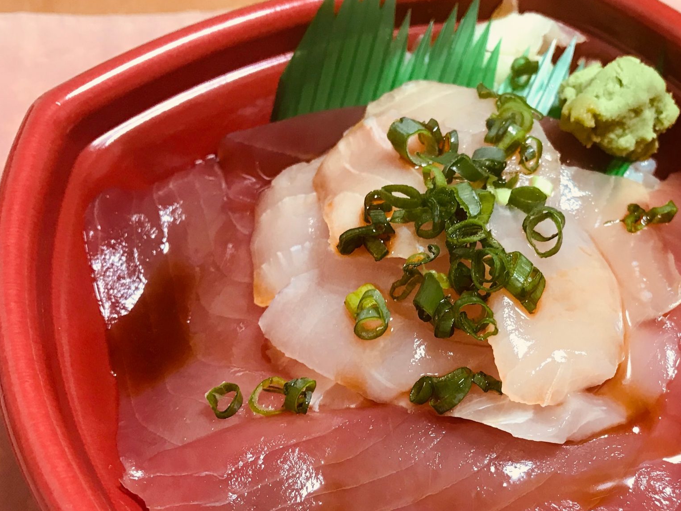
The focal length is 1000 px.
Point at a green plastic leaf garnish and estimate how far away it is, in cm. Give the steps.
Position in the image: (384, 56)
Endpoints: (292, 53), (571, 58)
Span in pixels = √((571 − 292)² + (58 − 53)²) = 279 px
True span ≈ 6.1 cm
Distance = focal length × true span ÷ span in pixels = 1000 × 6.1 ÷ 279 = 21.9 cm
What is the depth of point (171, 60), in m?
0.204
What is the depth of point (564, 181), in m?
0.195
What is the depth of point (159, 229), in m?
0.201
